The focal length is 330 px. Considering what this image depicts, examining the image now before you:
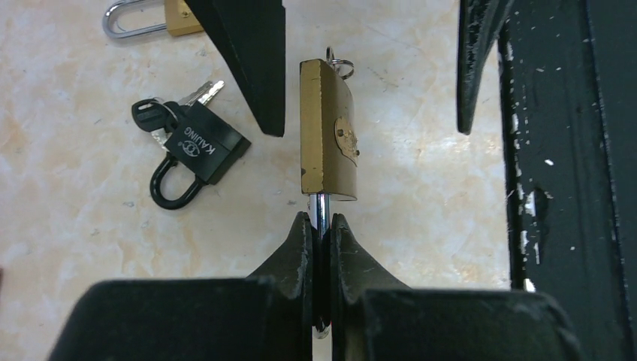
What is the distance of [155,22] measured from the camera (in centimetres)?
32.3

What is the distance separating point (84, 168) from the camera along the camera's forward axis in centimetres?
29.5

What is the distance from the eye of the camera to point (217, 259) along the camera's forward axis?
0.855 feet

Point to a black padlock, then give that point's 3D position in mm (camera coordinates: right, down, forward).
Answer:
[199,147], at (-98, -26, 256)

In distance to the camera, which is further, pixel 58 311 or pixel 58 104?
pixel 58 104

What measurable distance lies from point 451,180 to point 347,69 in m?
0.129

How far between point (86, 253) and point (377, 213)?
9.80 inches

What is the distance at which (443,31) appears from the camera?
282mm

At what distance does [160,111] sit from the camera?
28.2 cm

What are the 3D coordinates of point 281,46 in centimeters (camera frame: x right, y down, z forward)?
(-2.1, -6.7, 16.1)

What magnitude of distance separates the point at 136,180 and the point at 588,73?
0.387 metres

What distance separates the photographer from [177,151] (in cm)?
25.8

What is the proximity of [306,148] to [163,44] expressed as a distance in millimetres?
278

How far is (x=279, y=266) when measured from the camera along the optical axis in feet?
0.283

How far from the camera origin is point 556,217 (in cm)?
23.5

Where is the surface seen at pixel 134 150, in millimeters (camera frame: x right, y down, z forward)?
(-172, -28, 292)

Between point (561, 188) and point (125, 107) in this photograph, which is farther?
point (125, 107)

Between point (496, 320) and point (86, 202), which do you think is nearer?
point (496, 320)
